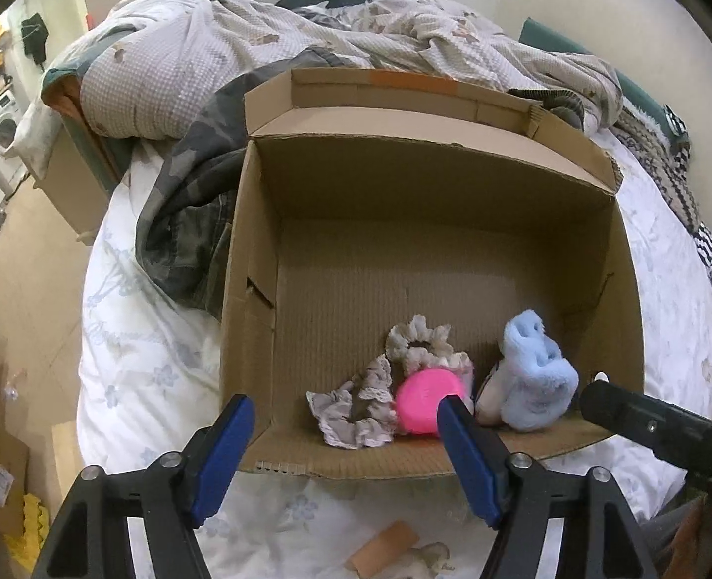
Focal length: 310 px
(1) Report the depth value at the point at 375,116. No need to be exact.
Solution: approx. 0.23 m
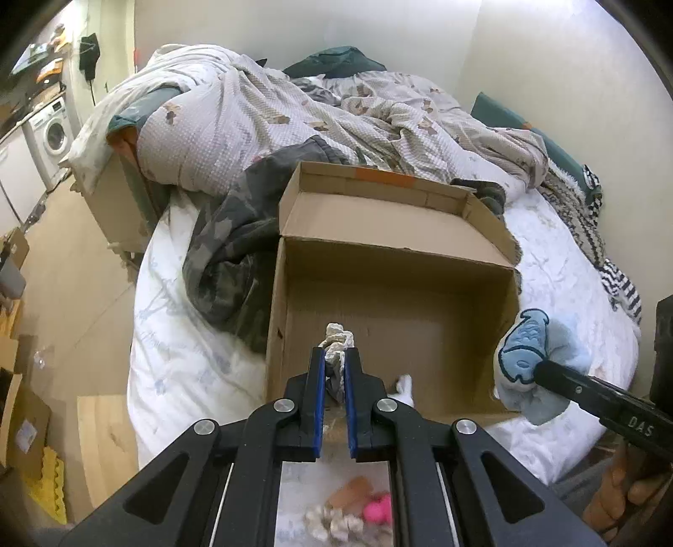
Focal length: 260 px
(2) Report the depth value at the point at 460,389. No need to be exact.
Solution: approx. 0.31 m
